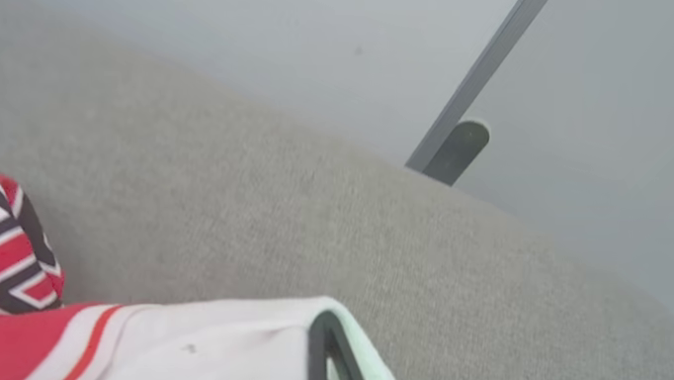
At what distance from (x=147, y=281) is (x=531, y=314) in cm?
23.4

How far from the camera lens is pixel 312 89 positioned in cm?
53.4

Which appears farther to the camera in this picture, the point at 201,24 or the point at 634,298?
the point at 201,24

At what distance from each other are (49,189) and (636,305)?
391 mm

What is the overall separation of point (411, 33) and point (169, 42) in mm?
256

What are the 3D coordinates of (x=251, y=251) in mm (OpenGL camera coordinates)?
(-47, -34, -263)

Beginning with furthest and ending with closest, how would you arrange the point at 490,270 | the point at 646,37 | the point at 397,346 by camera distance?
1. the point at 646,37
2. the point at 490,270
3. the point at 397,346

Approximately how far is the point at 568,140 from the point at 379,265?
34.7cm

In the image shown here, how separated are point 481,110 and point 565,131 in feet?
0.291

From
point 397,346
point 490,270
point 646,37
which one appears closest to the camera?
point 397,346

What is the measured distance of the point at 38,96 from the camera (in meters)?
0.274

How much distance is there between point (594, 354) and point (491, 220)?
0.107m

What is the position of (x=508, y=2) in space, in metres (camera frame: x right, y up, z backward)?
(0.140, 0.153, -0.427)

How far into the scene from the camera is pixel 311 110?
0.554 m

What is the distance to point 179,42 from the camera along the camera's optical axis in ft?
1.720

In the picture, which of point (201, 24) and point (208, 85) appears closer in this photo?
point (208, 85)

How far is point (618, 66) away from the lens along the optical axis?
1.544ft

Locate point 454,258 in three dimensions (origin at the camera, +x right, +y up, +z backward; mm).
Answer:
(74, -45, -314)

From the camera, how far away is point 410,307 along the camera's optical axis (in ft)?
0.918

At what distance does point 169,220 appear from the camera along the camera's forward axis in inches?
10.12

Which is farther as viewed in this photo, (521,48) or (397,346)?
(521,48)

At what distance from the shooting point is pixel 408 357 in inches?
10.25

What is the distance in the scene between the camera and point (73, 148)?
0.261m
